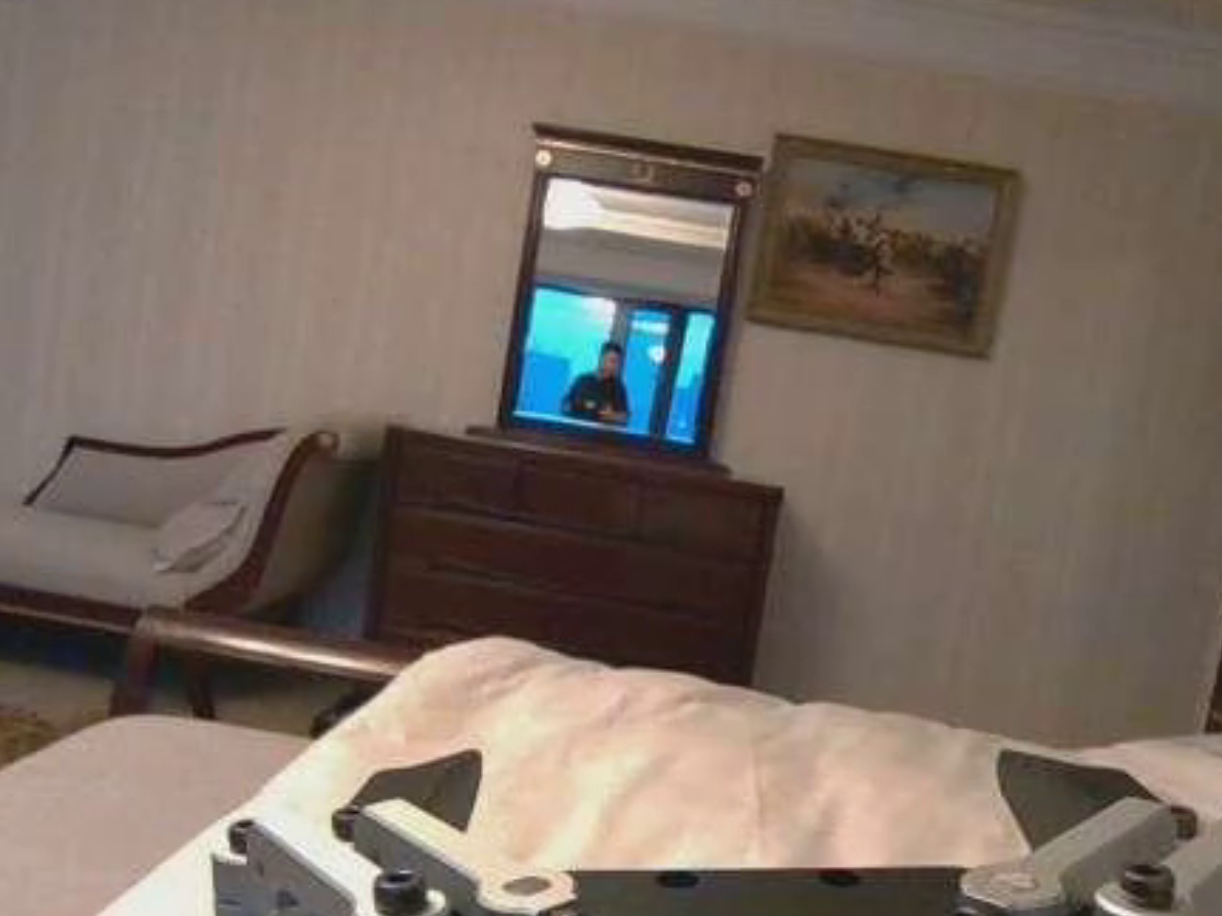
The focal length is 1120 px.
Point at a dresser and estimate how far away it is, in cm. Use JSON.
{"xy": [574, 551], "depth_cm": 317.6}
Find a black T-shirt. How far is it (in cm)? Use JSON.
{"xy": [593, 395], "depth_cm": 358.7}
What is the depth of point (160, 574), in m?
2.984
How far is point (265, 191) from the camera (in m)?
3.581
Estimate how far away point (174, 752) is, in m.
1.548
